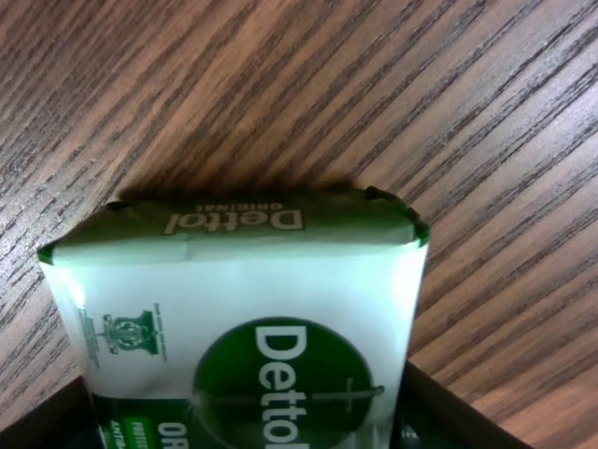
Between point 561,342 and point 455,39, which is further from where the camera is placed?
point 561,342

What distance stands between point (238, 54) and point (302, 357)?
5.1 centimetres

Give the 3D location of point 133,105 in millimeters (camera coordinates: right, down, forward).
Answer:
(-30, -22, 71)

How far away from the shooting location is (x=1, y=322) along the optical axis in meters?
0.087

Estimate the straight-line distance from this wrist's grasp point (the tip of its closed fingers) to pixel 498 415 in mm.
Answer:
61

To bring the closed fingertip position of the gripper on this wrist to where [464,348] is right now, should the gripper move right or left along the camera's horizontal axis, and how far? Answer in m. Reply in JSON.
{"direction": "right", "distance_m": 0.047}

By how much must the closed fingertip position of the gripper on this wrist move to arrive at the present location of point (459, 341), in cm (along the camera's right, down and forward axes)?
(4.5, -0.8, 0.1)

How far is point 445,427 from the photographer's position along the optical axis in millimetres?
65

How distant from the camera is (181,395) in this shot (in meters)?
0.063

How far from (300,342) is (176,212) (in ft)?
0.096

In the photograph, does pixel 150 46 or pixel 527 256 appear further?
pixel 527 256

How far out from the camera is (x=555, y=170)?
0.081 metres

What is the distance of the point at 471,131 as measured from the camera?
77mm

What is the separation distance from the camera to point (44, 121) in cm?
7.1

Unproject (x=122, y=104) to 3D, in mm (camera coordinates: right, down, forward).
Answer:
(-32, -22, 71)

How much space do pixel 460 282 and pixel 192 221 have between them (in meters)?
0.059

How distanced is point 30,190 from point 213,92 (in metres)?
0.042

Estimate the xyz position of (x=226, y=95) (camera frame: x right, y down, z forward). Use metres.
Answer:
(-0.013, -0.023, 0.071)

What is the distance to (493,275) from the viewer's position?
8.9cm

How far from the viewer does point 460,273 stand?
8.9 cm

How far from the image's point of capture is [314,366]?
0.206ft

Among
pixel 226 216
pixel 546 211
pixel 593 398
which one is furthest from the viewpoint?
pixel 593 398

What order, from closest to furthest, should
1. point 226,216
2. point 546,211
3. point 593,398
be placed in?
1. point 226,216
2. point 546,211
3. point 593,398

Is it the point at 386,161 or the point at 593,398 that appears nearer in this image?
the point at 386,161

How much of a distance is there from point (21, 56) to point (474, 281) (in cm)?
9.8

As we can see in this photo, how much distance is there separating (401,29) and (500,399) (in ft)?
0.292
